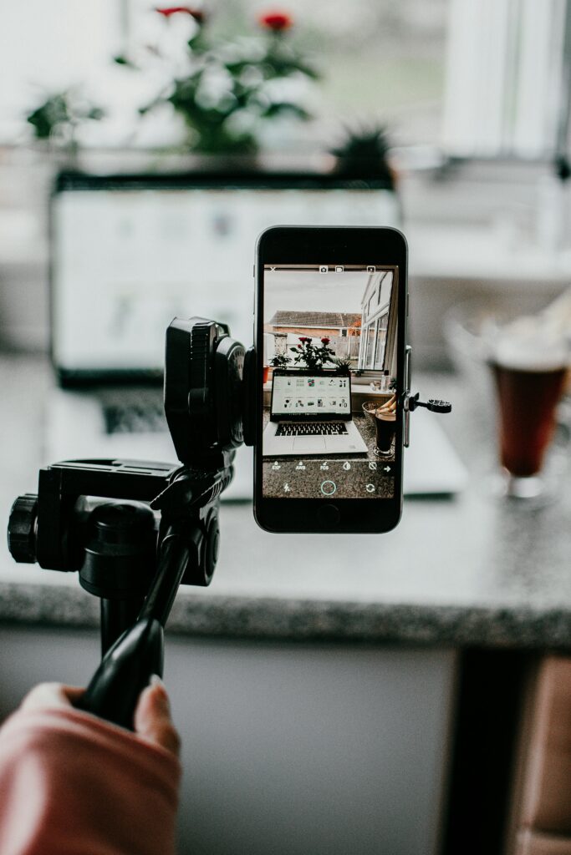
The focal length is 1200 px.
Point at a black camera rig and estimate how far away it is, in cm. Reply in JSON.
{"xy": [148, 508], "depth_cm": 58.0}
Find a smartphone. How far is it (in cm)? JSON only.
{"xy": [328, 378], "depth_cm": 51.0}
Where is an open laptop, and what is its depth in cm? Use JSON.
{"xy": [159, 282], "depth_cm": 115.2}
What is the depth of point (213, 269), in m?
1.16
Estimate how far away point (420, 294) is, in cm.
133.3
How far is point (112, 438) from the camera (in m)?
1.01
